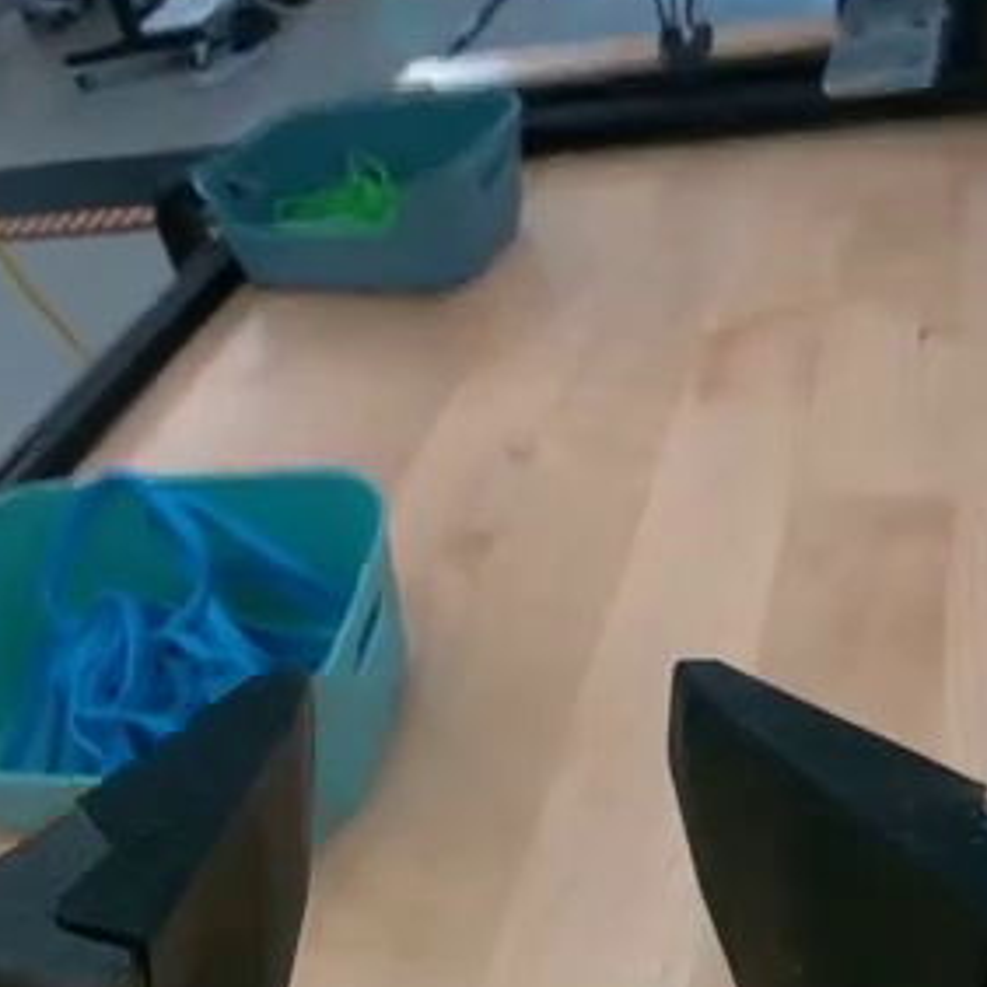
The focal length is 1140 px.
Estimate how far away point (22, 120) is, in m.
4.289
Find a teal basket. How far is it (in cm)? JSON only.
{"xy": [260, 173], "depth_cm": 60.8}
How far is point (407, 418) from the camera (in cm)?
46.2
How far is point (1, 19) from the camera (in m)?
5.252
